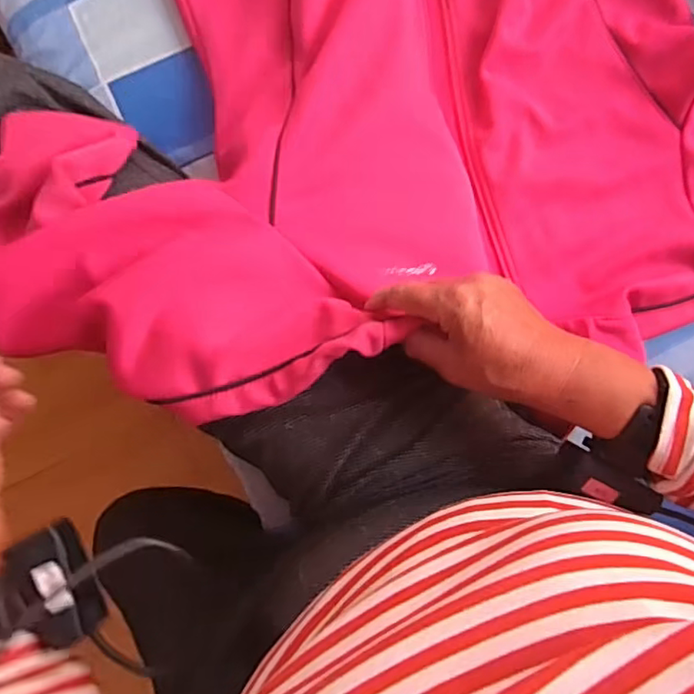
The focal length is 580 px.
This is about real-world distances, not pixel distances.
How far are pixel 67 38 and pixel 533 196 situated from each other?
1.568 ft

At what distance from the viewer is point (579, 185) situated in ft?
1.760

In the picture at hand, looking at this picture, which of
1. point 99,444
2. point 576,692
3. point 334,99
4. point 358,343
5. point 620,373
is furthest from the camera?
point 99,444

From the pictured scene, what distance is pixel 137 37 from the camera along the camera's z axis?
60.2cm

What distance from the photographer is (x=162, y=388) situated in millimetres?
436

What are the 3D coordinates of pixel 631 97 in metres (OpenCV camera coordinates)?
(0.291, -0.256, 0.530)

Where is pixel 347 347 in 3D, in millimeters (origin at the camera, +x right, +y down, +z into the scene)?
(6, -2, 388)

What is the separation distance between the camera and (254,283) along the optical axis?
17.66 inches

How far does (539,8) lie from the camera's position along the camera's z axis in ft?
1.771

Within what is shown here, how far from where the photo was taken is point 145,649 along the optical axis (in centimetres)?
58.3

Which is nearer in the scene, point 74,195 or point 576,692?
point 576,692

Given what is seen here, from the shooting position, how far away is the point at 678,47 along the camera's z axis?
500 millimetres

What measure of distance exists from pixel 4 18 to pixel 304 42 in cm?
30.7

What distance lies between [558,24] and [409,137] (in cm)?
21.5

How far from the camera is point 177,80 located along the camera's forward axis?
59.7 centimetres

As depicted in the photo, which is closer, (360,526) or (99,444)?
(360,526)

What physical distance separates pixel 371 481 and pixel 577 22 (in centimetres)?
49.2

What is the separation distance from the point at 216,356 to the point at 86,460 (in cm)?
73.1

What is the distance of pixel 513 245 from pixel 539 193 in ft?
0.193

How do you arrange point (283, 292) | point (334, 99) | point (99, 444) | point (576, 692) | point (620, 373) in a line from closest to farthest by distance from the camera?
point (576, 692) → point (620, 373) → point (283, 292) → point (334, 99) → point (99, 444)

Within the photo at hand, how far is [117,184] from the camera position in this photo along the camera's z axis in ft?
1.704

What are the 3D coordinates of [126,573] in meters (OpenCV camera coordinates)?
(-0.195, 0.211, 0.610)

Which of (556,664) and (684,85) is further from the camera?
(684,85)
